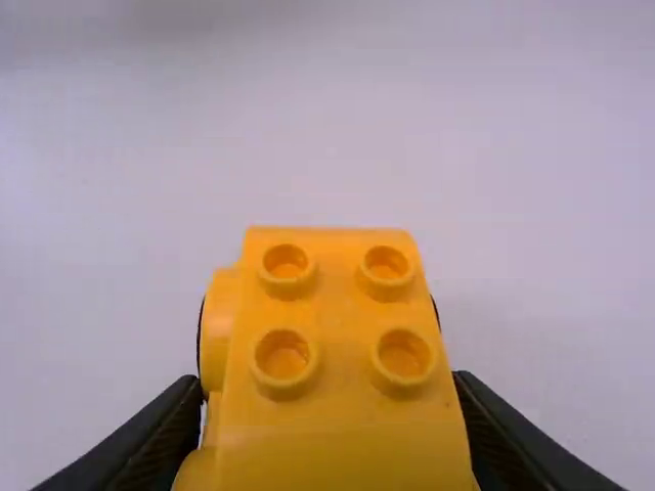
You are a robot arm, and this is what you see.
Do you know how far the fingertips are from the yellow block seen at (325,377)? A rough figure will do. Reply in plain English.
The yellow block seen at (325,377) lies roughly 3 cm from the fingertips.
